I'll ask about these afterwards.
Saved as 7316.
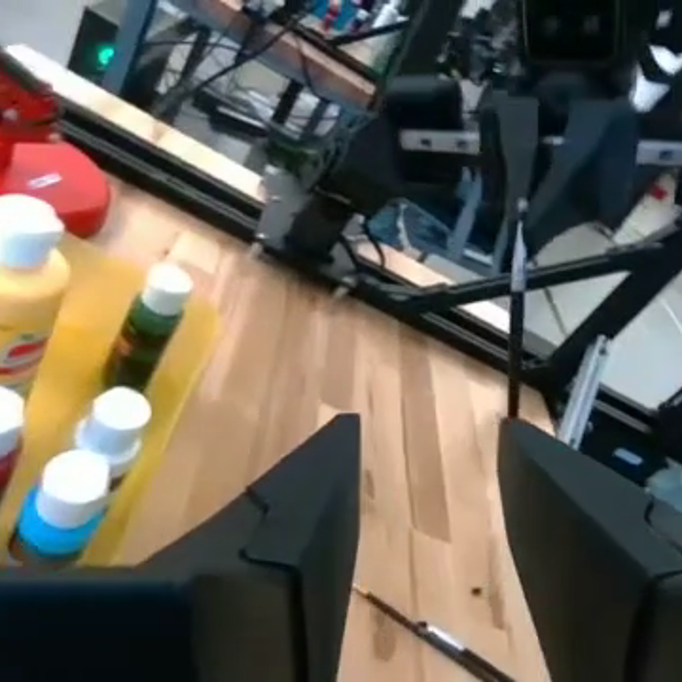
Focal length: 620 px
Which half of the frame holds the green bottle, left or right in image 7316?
left
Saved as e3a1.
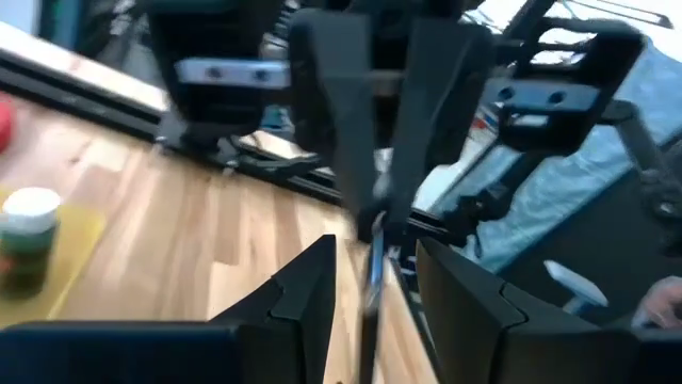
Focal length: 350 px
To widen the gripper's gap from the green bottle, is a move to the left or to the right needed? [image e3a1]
right
